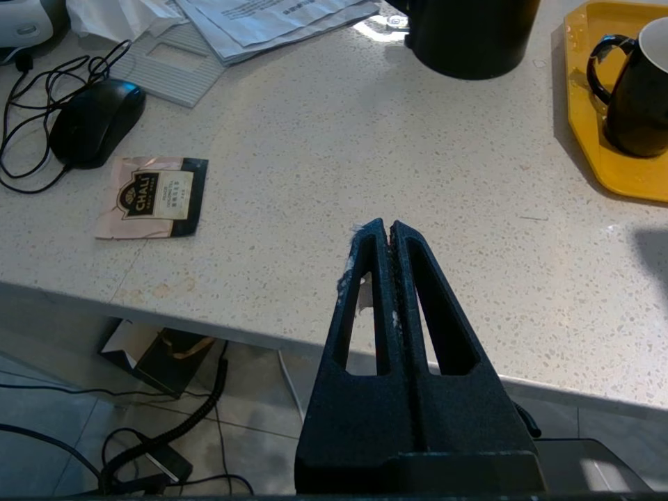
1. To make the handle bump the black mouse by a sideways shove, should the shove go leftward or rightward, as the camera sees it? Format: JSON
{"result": "leftward"}
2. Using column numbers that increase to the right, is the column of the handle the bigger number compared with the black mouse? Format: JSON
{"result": "yes"}
